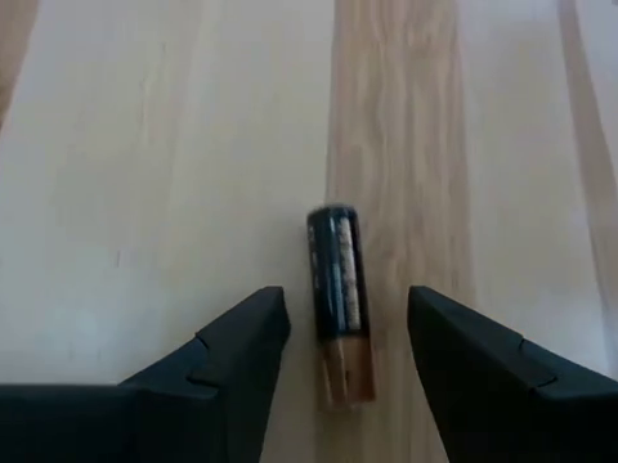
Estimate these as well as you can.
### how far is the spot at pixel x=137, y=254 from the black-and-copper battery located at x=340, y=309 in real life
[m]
0.050 meters.

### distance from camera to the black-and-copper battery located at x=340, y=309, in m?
0.099 meters.

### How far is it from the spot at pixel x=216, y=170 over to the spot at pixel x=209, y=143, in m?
0.008 meters.

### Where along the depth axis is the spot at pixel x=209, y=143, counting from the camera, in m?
0.109 meters.

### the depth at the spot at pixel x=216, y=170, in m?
0.108 meters.

